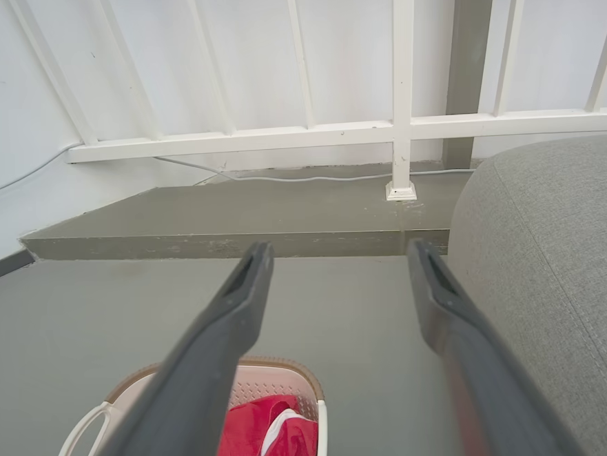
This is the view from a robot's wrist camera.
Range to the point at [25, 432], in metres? 0.573m
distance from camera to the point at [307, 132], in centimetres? 75.2cm
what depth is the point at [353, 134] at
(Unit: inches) 29.1in
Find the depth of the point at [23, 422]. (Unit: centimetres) 58.8cm
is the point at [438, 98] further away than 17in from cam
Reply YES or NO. YES
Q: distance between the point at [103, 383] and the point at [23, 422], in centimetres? 13.4cm
